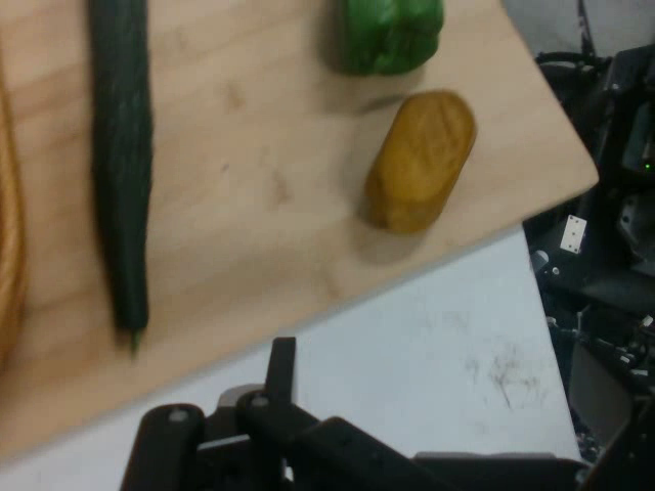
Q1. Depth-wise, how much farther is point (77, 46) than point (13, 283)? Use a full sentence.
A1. The depth of point (77, 46) minus the depth of point (13, 283) comes out to 7.8 centimetres.

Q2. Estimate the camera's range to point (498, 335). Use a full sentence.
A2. In camera coordinates, point (498, 335) has a depth of 39.8 centimetres.

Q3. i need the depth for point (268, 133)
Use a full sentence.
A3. Point (268, 133) appears at a camera distance of 42.3 centimetres.

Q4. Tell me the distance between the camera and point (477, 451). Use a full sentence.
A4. In camera coordinates, point (477, 451) has a depth of 38.0 centimetres.

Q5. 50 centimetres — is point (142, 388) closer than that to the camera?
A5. Yes

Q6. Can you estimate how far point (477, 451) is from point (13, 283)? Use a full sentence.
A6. The actual distance between point (13, 283) and point (477, 451) is close to 29.0 centimetres.

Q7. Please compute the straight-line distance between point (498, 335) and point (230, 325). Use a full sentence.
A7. The Euclidean distance from point (498, 335) to point (230, 325) measures 17.1 centimetres.

